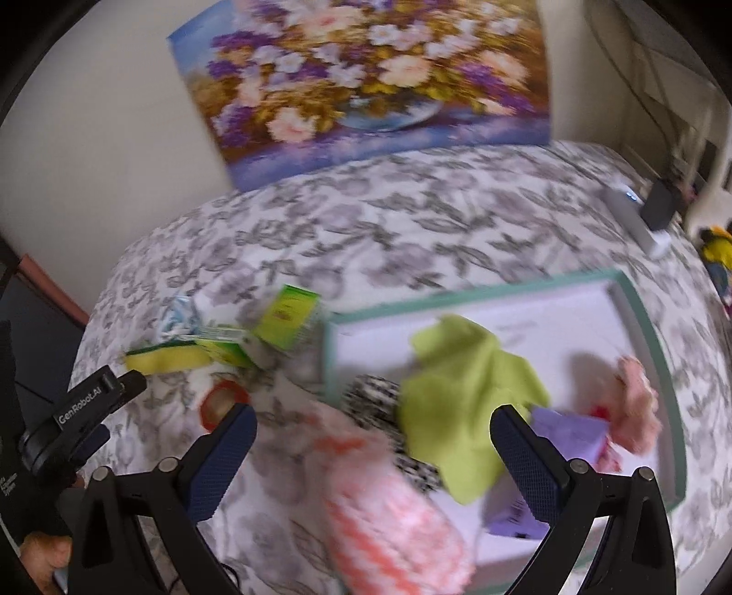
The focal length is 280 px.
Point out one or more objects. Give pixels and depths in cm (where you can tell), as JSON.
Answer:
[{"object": "black adapter", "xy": [664, 204]}, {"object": "purple packet", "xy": [567, 432], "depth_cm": 14.6}, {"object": "pink-orange towel", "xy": [388, 502], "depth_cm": 14.0}, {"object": "lime cloth", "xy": [465, 388], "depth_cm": 17.0}, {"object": "teal-rimmed white tray", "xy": [650, 329]}]

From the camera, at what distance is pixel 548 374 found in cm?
19.7

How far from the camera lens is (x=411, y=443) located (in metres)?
0.166

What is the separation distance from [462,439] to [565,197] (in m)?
0.341

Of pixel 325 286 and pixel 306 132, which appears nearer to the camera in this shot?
pixel 325 286

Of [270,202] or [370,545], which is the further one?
[270,202]

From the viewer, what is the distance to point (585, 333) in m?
0.202

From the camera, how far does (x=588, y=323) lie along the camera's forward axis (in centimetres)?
20.5

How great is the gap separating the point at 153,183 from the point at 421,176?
62.5cm

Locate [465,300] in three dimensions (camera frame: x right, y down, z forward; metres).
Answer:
(0.079, -0.019, 0.226)

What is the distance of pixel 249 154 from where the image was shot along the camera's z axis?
40.9 centimetres

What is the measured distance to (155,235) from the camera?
526 millimetres

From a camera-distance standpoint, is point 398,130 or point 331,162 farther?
point 331,162

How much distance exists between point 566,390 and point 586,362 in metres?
0.034

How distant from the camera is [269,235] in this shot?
0.374 m

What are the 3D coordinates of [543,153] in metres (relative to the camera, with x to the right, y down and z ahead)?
(0.290, -0.286, 0.345)

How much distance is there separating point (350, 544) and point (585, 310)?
272 millimetres

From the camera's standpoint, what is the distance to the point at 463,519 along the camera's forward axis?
16.1cm
